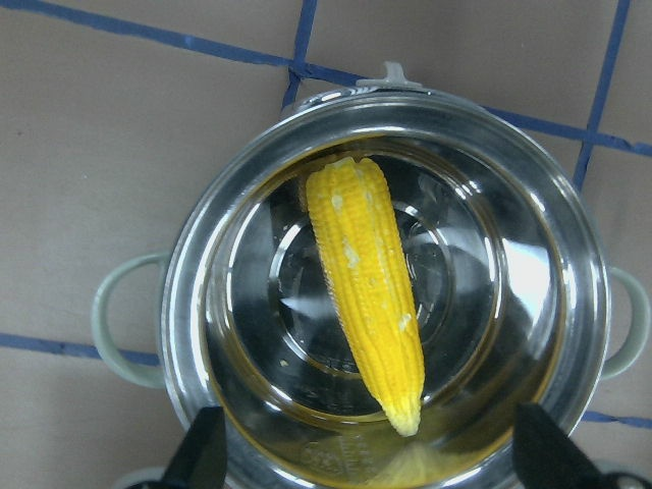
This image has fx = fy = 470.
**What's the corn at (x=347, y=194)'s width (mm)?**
48 mm.

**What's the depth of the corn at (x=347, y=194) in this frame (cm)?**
27.5 cm.

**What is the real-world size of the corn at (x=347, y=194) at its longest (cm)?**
18.5 cm.

